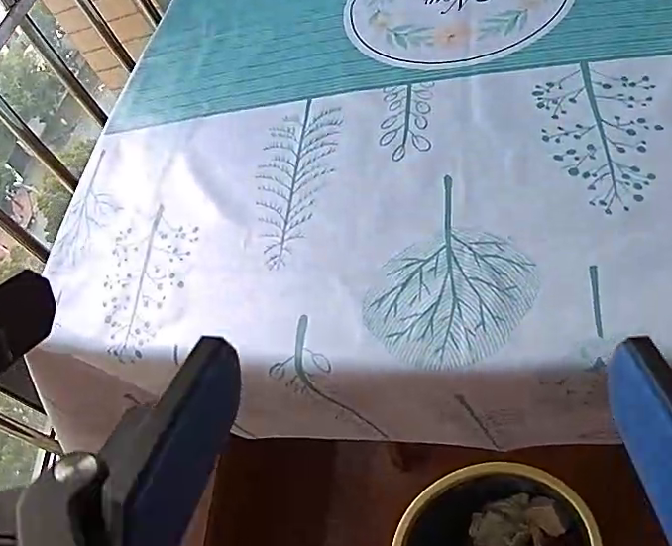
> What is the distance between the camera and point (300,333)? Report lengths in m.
0.357
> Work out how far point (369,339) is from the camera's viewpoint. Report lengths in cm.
33.9
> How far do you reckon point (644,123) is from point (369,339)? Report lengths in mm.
217
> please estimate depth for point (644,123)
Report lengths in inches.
13.3
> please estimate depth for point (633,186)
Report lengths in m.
0.321
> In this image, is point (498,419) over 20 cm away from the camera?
Yes
